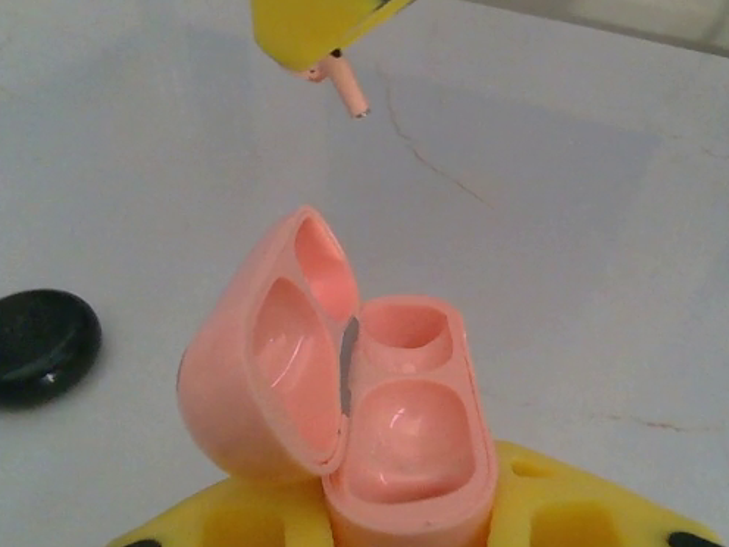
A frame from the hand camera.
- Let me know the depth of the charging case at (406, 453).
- That's 2.9 in.
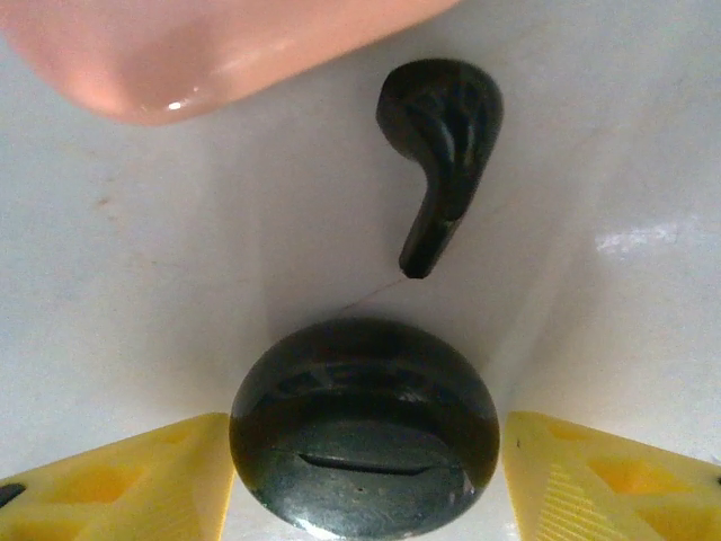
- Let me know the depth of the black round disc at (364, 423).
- That's 2.7 in.
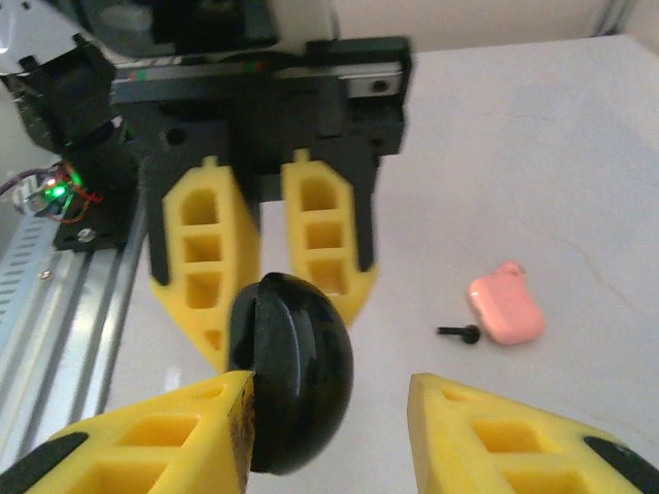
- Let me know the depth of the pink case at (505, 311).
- That's 12.2 in.
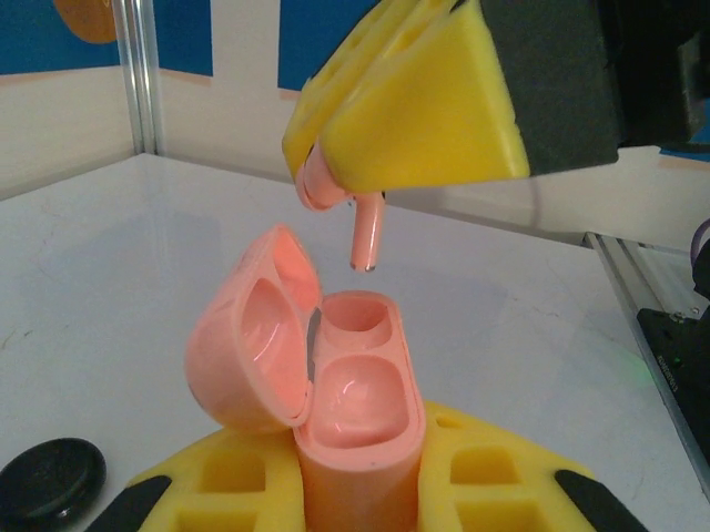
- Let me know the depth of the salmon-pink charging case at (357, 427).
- That's 2.8 in.
